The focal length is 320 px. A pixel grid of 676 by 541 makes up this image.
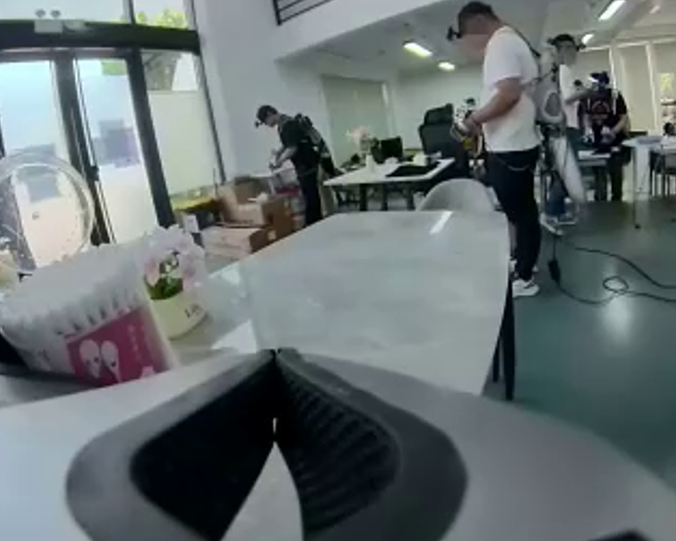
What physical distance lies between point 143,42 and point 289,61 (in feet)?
7.593

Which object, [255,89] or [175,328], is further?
[255,89]

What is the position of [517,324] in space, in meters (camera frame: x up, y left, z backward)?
(-0.298, -0.917, -1.645)

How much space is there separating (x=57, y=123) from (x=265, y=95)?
106.19 inches

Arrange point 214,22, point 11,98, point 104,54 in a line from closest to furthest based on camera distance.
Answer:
point 11,98 < point 104,54 < point 214,22

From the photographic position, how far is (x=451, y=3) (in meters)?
2.815

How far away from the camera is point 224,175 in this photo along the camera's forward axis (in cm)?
385.2

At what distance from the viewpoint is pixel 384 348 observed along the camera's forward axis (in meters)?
0.493

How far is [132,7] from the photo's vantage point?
233.3cm

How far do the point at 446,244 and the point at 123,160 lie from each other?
130.11 inches

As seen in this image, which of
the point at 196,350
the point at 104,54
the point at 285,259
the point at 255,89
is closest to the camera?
the point at 196,350

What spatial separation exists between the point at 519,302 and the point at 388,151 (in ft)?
16.470

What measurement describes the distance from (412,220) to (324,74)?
5.060m

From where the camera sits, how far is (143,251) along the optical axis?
51.2 cm

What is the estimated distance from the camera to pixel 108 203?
2719 mm

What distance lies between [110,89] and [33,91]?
0.801 m

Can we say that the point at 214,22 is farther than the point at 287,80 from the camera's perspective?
No

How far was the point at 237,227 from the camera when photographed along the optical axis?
3244mm

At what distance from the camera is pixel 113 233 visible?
110.70 inches

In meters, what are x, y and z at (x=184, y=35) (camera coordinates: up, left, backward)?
(2.760, 1.790, -2.924)

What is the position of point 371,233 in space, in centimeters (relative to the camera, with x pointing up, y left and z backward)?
(10.8, -10.2, -99.5)

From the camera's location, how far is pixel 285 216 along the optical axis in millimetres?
3515

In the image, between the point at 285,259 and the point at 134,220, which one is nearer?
the point at 285,259
